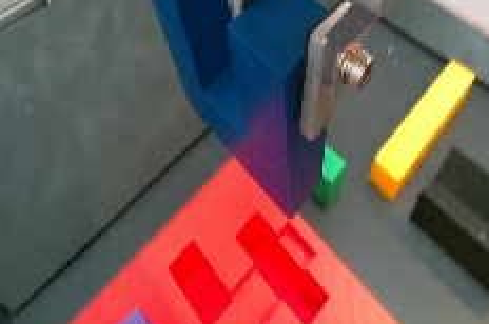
From the camera's view, would pushing the dark blue block seen at (x=245, y=76) on its left side make it slide toward the long yellow bar?
[1] yes
[2] no
Answer:
[1] yes
Reading the image from its top edge downward, does the long yellow bar come after the dark blue block seen at (x=245, y=76)?
[1] yes
[2] no
Answer:
[1] yes
To tow the long yellow bar toward the nearer side edge of the picture, do you pull it right?
[1] yes
[2] no
Answer:
[1] yes
First claim: the long yellow bar is closer to the camera than the dark blue block seen at (x=245, y=76). Second claim: the dark blue block seen at (x=245, y=76) is closer to the camera than the long yellow bar. Which should be rejected, the second claim or the first claim?
[1] the second claim
[2] the first claim
Answer:
[2] the first claim
Sorting items by how far they are from the camera, closest first, does the dark blue block seen at (x=245, y=76) come after the long yellow bar?
[1] yes
[2] no
Answer:
[2] no
Would the dark blue block seen at (x=245, y=76) have a smaller row number than the long yellow bar in an image array where row 0 is the top?
[1] yes
[2] no
Answer:
[1] yes
